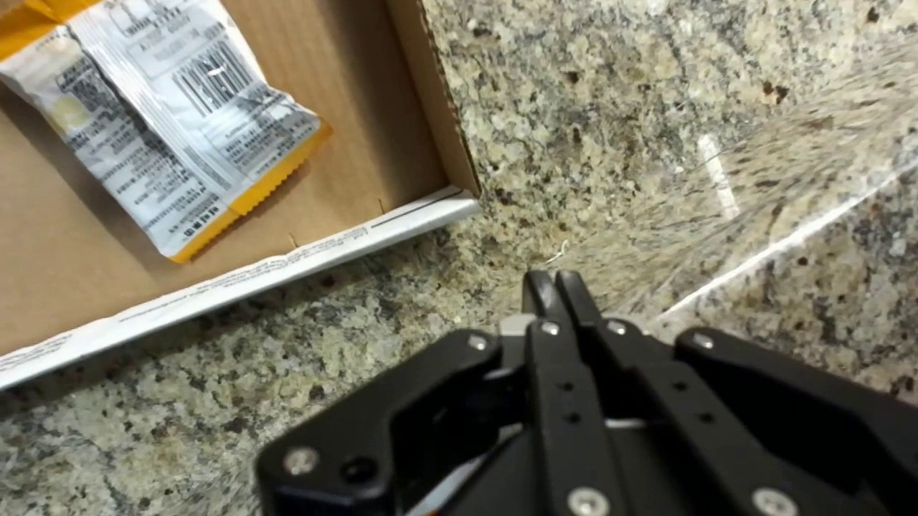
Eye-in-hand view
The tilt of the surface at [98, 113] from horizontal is 17°.
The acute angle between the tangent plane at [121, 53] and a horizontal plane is 8°.
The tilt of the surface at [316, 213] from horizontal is 1°.
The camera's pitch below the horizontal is 73°.
